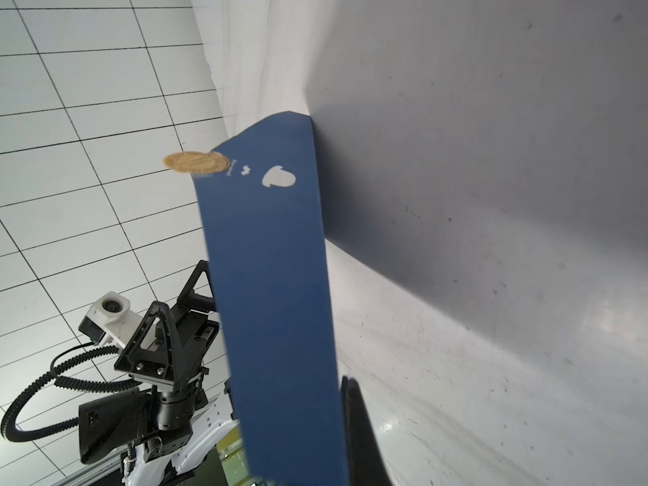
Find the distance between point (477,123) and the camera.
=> Somewhere near 0.097 meters.
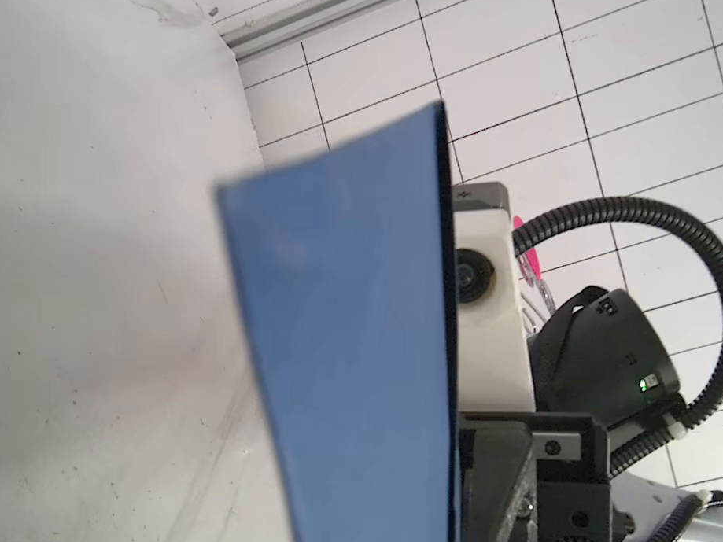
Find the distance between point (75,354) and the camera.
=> Somewhere near 0.252 meters.
